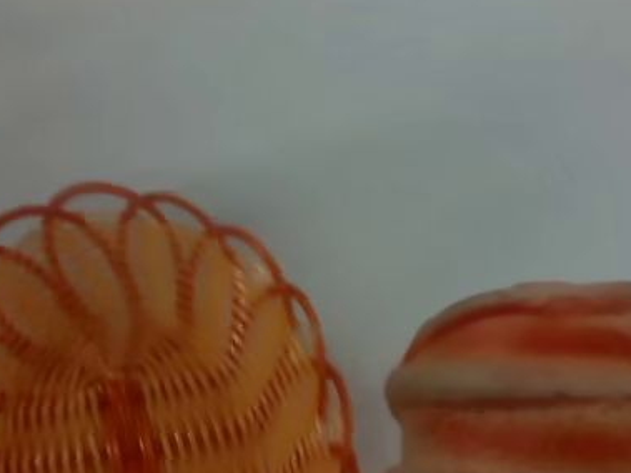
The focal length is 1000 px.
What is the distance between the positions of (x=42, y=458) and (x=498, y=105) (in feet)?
0.79

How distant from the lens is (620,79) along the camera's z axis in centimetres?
44.5

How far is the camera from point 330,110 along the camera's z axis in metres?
0.44

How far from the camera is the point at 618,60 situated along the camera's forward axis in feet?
1.48

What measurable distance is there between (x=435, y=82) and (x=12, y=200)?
187 millimetres

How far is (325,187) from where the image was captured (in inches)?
16.31

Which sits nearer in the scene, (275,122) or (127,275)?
(127,275)

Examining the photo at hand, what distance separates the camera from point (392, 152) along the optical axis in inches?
16.71

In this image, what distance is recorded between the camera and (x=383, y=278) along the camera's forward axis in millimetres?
386

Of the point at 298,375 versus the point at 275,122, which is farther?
the point at 275,122

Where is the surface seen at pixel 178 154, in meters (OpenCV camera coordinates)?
(-0.057, -0.035, 0.427)

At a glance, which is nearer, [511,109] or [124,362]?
[124,362]

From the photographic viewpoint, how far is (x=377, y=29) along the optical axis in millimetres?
469

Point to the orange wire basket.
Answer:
(117, 433)

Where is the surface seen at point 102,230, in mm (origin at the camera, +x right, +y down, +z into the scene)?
(-74, -2, 355)

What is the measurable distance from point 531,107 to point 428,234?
0.08 meters

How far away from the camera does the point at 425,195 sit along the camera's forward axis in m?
0.41

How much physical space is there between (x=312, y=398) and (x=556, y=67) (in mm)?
217
